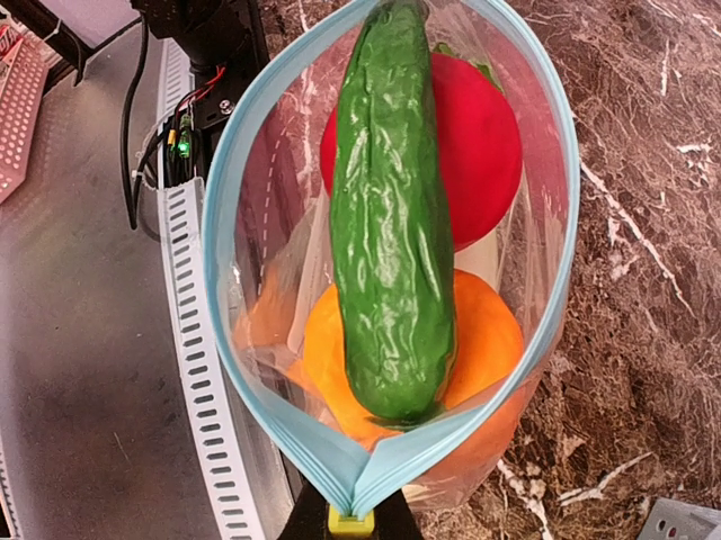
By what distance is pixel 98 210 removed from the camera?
0.34 metres

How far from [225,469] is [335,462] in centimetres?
21.0

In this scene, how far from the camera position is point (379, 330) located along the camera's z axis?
85 mm

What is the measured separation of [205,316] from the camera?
274 mm

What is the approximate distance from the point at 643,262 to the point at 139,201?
41.5cm

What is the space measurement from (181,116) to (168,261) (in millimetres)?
151

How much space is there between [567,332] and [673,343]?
83 millimetres

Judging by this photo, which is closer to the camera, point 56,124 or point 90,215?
point 90,215

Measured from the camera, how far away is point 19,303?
34.4cm

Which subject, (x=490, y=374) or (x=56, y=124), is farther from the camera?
(x=56, y=124)

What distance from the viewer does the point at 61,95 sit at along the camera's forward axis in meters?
0.43

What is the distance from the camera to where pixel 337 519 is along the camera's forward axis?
0.07 meters

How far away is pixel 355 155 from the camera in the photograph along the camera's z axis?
0.289 feet

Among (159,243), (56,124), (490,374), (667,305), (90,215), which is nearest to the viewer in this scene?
(490,374)

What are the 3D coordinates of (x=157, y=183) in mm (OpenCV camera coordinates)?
(-179, -81, 323)

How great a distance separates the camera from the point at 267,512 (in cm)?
22.7

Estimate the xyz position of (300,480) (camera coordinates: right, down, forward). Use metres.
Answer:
(-0.033, 0.139, 0.229)
